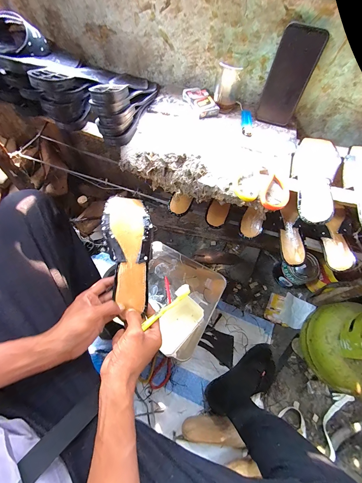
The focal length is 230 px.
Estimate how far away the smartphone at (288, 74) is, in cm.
47.2
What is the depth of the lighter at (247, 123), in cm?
52.1
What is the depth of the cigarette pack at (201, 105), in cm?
53.9
